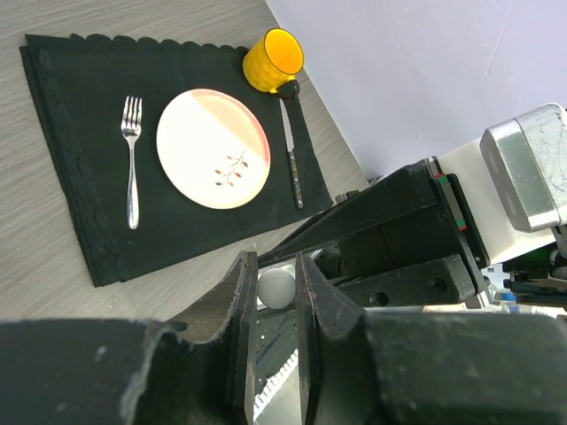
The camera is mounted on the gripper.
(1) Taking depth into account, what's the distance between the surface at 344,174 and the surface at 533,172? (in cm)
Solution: 67.9
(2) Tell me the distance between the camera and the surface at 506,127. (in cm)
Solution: 12.6
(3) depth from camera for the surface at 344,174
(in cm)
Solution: 79.5
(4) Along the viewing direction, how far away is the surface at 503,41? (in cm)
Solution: 56.3
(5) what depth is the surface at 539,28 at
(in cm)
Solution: 52.9
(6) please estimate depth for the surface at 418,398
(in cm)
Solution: 2.9
